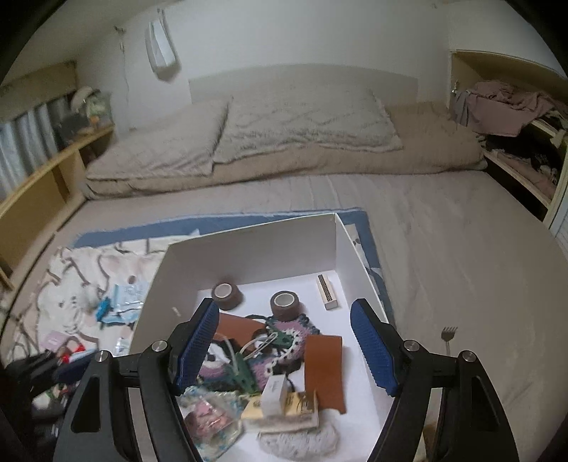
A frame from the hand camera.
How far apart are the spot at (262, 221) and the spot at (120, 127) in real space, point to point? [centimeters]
Roughly 121.5 centimeters in a straight line.
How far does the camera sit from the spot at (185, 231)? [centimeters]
The spot at (185, 231) sits about 50.1 centimeters away.
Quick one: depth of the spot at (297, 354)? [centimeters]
Looks like 24.6 centimeters.
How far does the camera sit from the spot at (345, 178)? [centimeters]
Approximately 66.7 centimeters.
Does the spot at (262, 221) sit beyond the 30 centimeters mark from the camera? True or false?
True
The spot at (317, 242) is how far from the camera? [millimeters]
332 millimeters from the camera.
